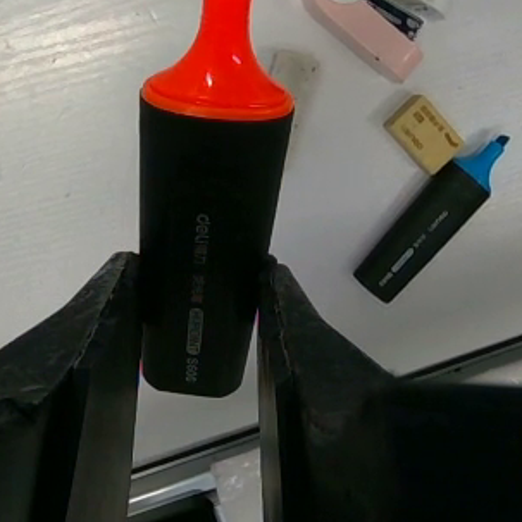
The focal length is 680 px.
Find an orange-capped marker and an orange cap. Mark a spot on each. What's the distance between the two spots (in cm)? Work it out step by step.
Orange-capped marker: pixel (216, 114), depth ≈ 11.6 cm
Orange cap: pixel (219, 80), depth ≈ 11.7 cm
Offset across the image ≈ 0.6 cm
Depth offset = 11.7 − 11.6 = 0.1 cm
Straight-line distance = √(offset across the image² + depth offset²) = √(0.6² + 0.1²) = 0.6 cm
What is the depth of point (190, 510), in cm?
34.9
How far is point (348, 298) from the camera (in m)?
0.340
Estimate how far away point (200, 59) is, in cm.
11.7
